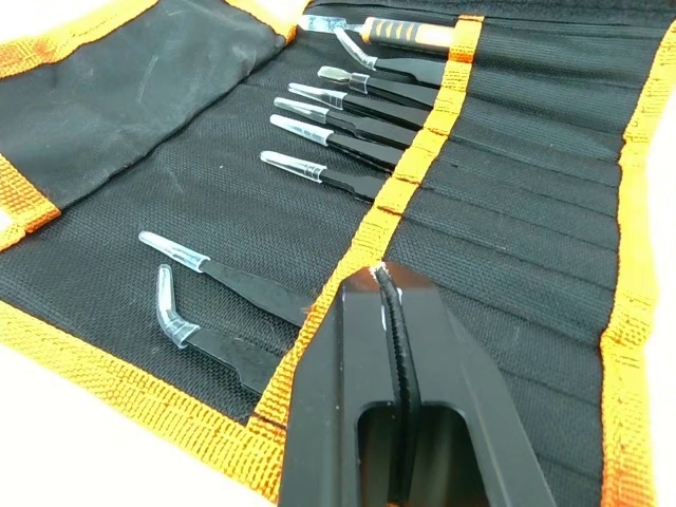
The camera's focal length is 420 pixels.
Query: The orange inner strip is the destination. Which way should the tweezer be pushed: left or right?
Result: Right
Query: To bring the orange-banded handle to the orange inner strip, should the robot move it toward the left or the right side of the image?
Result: Right
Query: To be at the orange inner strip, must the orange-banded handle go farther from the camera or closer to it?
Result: Closer
